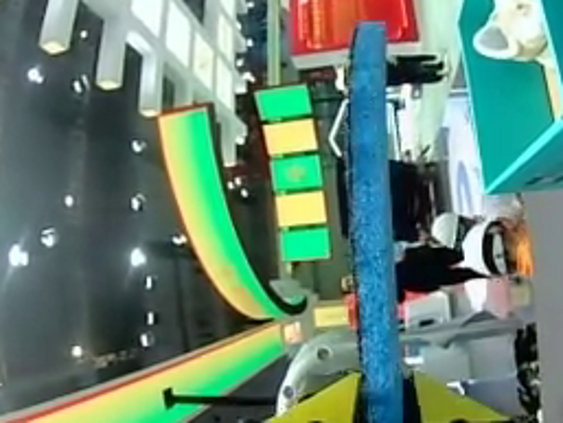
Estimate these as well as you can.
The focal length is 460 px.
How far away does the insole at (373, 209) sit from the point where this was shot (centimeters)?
The insole at (373, 209) sits about 10 cm away.
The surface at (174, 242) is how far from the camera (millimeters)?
I'd estimate 8254 mm.
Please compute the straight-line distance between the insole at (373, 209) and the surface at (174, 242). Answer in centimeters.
Roughly 841 cm in a straight line.
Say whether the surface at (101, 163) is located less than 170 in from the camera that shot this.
No.
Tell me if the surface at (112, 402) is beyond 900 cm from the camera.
No.
